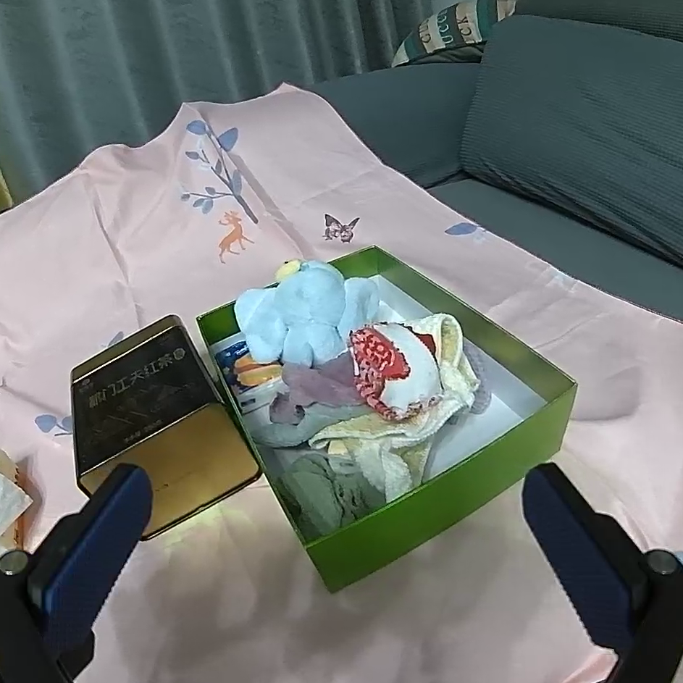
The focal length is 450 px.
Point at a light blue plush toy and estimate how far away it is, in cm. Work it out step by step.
Position in the image: (305, 319)
Edges: (235, 313), (376, 313)
Size in the image = 376 - 235 = 141 px
Actual size ≈ 13.2 cm
Distance = focal length × actual size / size in the image = 450 × 13.2 / 141 = 42.1 cm
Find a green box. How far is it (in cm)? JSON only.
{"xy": [353, 551], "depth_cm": 23.6}
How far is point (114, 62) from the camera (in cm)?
82.9
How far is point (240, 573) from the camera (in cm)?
27.9
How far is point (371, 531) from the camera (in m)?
0.231
